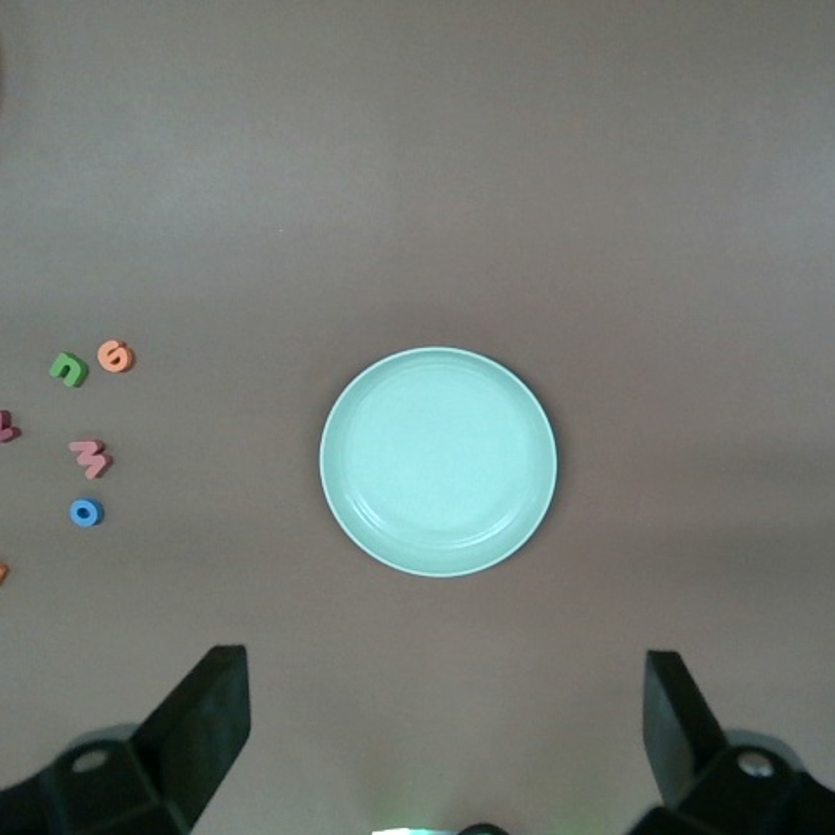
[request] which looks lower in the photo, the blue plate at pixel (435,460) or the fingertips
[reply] the fingertips
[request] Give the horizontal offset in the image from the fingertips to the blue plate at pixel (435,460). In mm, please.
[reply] 38 millimeters to the left
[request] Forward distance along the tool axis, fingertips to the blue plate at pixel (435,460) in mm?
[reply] 420 millimeters
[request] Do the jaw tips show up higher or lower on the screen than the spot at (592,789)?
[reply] higher
